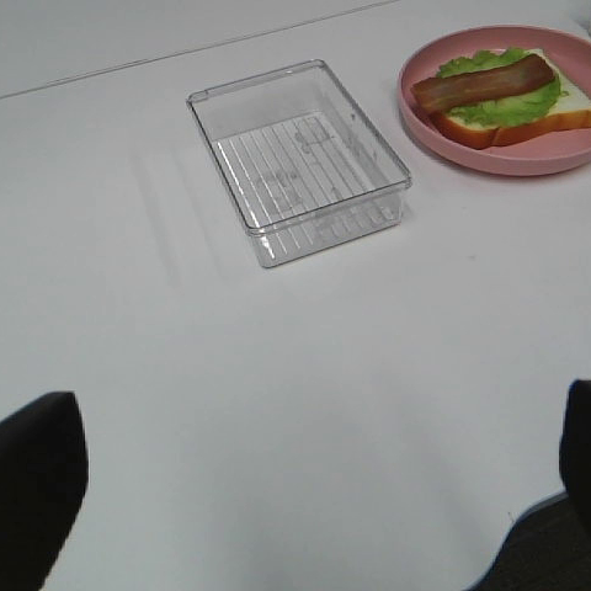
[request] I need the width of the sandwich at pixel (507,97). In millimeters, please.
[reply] To fit around the sandwich at pixel (507,97), the fingers should spread 140 millimeters.
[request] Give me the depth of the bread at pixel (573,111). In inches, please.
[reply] In camera coordinates, the bread at pixel (573,111) has a depth of 21.2 inches.
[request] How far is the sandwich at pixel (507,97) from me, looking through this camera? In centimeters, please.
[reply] The camera sees the sandwich at pixel (507,97) at a depth of 54.9 centimeters.
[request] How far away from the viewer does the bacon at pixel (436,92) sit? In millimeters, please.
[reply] Along the camera's viewing axis, the bacon at pixel (436,92) is 552 millimeters out.
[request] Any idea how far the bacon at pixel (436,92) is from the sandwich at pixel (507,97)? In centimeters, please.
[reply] A straight line from the bacon at pixel (436,92) to the sandwich at pixel (507,97) would be 6.4 centimeters long.
